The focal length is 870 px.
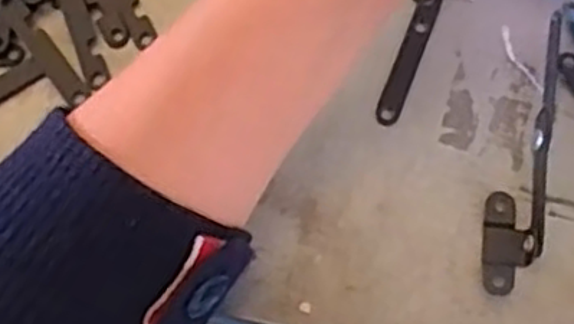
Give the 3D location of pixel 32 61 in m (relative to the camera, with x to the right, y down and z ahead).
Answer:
(-0.091, -0.036, 0.317)

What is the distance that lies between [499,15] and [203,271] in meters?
0.148

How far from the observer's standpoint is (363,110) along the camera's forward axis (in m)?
0.304

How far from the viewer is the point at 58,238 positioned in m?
0.235

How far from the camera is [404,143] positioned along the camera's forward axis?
0.983 ft

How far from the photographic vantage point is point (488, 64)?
306 millimetres

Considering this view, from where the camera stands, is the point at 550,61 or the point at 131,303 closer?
the point at 131,303

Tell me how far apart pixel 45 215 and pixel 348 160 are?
0.106 m

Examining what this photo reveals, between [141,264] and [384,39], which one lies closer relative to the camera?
[141,264]

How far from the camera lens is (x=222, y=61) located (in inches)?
9.12

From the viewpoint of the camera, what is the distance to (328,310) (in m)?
0.283

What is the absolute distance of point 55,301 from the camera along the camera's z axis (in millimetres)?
236

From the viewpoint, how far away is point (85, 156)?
23.7 centimetres

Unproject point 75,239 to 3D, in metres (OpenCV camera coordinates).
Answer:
(-0.055, 0.020, 0.235)

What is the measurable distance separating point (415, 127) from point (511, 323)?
73 millimetres

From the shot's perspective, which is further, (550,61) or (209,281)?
(550,61)

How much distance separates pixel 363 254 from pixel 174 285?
0.232 feet

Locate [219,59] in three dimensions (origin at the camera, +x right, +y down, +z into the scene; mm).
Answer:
(-18, -27, 232)

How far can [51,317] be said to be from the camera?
23.7 cm

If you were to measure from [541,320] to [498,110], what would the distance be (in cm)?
7.3

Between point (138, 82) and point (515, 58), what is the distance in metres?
0.140
